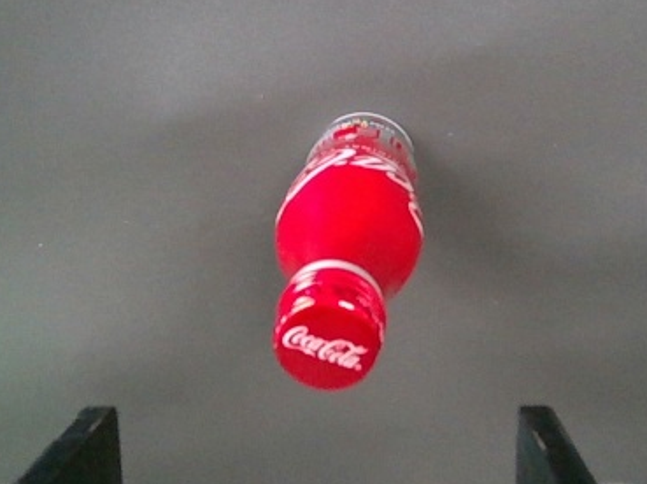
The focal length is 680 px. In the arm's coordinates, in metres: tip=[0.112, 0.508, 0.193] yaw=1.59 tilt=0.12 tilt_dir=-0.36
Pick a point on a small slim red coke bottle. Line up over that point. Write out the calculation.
Small slim red coke bottle: at (348, 221)
Where the gripper would land: (318, 377)
Gap right in the picture ~ 0.005 m
Gap up in the picture ~ 0.026 m
Picture right, in the arm's axes = (cos(yaw), sin(yaw)) = (cos(1.59), sin(1.59)) = (-0.019, 1.000)
Picture up, in the arm's axes = (-sin(yaw), cos(yaw)) = (-1.000, -0.019)
Move = gap right * picture right + gap up * picture up = 0.005 * (-0.019, 1.000) + 0.026 * (-1.000, -0.019) = (-0.026, 0.005) m
Goal = tip + move = (0.112, 0.508) + (-0.026, 0.005) = (0.086, 0.513) m
Distance to move = sqrt((-0.026)**2 + 0.005**2) = 0.026 m
Lined up already (within 0.02 m)? 0.026 >= 0.02, so no
